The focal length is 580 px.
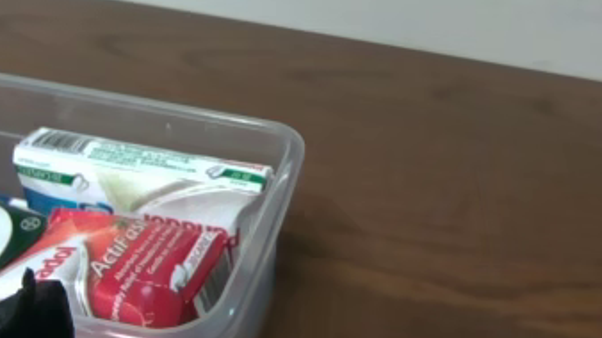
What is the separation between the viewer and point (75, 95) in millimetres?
282

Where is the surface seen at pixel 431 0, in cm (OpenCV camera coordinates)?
(13.0, -16.6, 54.9)

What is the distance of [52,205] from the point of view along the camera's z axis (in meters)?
0.28

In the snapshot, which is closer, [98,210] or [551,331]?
[98,210]

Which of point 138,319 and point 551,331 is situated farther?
point 551,331

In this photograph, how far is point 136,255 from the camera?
23.4 cm

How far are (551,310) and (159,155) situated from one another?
22.9 centimetres

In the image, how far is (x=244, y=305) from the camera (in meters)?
0.19

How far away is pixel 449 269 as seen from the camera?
13.60 inches

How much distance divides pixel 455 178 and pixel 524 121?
12.5 centimetres

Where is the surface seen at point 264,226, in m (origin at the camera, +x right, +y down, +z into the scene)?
(-0.013, 0.021, 0.216)

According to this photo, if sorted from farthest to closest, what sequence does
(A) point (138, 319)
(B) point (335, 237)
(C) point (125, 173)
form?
(B) point (335, 237) > (C) point (125, 173) > (A) point (138, 319)

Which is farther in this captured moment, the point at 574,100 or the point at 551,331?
the point at 574,100

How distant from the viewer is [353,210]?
0.39m

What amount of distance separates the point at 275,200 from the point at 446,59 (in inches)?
16.52

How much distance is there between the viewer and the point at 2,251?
255 millimetres

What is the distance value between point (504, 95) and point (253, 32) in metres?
0.27

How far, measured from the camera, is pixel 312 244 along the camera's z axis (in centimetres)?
35.8

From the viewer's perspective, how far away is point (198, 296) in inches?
9.07

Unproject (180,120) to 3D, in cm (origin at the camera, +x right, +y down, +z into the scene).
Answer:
(-5.4, -2.3, 27.1)

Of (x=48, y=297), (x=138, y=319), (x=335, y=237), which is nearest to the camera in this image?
(x=48, y=297)

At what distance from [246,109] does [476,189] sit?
19.7cm

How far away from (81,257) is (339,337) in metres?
0.14
